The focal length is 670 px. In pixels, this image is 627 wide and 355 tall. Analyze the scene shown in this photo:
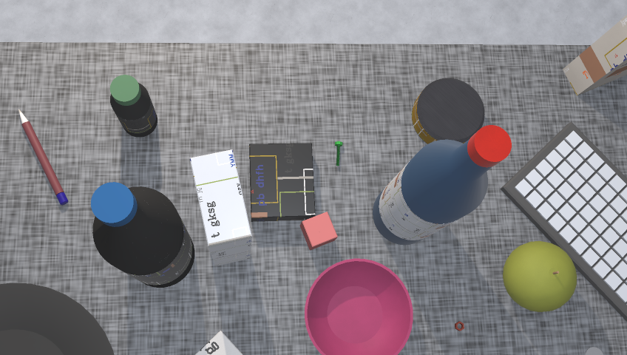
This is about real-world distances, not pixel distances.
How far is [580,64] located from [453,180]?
0.365 metres

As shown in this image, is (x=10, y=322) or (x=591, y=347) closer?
(x=10, y=322)

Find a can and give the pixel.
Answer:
(447, 112)

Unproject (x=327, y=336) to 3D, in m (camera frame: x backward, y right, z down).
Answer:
(-0.759, 0.016, 0.181)

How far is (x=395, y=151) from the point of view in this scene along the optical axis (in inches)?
32.67

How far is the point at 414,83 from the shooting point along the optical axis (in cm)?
85.4

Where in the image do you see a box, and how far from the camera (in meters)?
(222,207), 0.619 meters

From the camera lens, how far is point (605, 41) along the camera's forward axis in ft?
2.566

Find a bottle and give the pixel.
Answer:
(132, 106)

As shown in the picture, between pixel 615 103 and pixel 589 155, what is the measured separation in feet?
0.305

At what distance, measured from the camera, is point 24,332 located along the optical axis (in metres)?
0.733

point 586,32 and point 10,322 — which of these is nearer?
point 10,322

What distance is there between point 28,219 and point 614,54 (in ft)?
2.301

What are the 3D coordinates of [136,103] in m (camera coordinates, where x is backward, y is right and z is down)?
(-0.717, -0.190, -0.080)

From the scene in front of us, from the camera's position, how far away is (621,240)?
81.5 centimetres

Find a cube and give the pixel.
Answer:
(318, 231)

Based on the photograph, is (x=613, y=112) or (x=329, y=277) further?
(x=613, y=112)

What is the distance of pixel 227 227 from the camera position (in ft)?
2.017

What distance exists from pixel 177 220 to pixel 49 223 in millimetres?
252

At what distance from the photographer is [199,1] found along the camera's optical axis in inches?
72.17

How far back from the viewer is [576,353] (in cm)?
79.3
